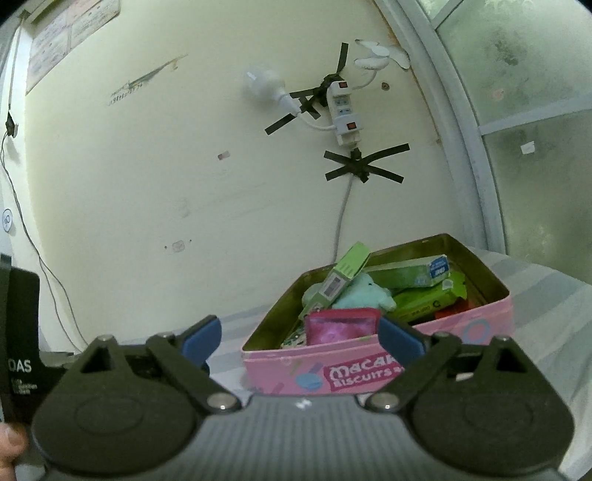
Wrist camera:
* **range to the power strip:** 565 mm
* **depth to the surface at (461,304):** 289 mm
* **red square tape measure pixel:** no red square tape measure in this image
* **the pink pouch distance from viewpoint:** 292 mm
* **the surface at (133,218) z distance from camera:** 631 mm
